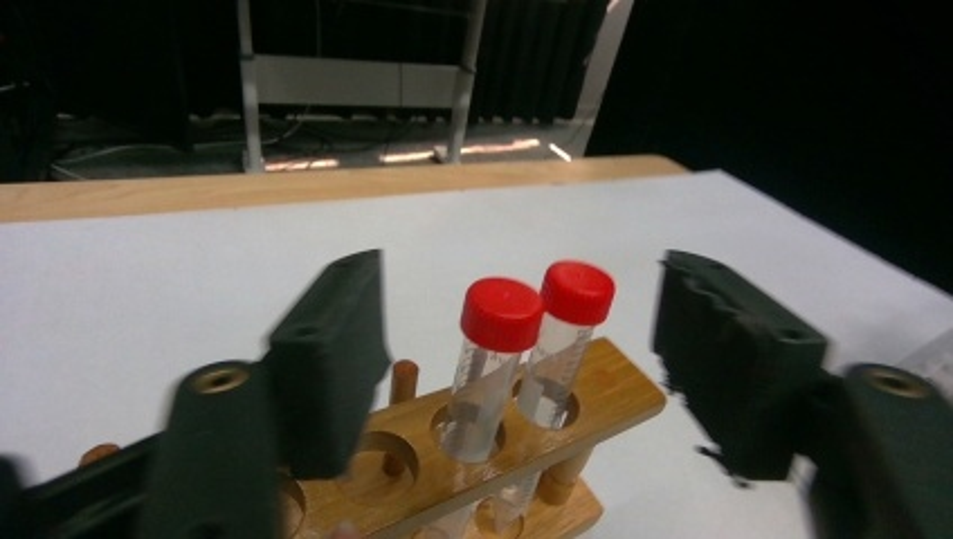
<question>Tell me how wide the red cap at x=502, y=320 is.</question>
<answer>1.6 cm</answer>
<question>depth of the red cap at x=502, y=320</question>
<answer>9.6 cm</answer>
